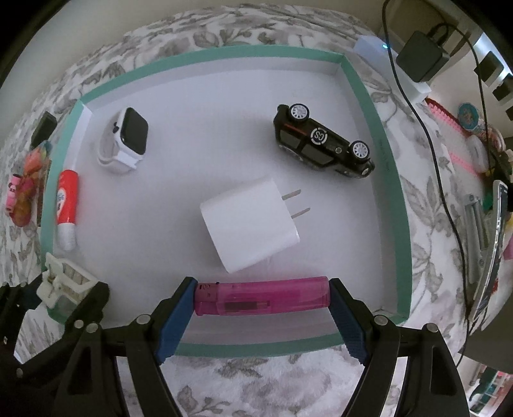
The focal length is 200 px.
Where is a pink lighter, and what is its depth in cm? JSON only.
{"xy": [266, 297], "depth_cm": 10.5}
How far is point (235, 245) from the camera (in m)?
0.099
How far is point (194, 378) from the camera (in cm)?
11.3
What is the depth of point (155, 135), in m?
0.137
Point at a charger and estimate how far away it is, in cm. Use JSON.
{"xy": [248, 220], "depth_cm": 10.0}
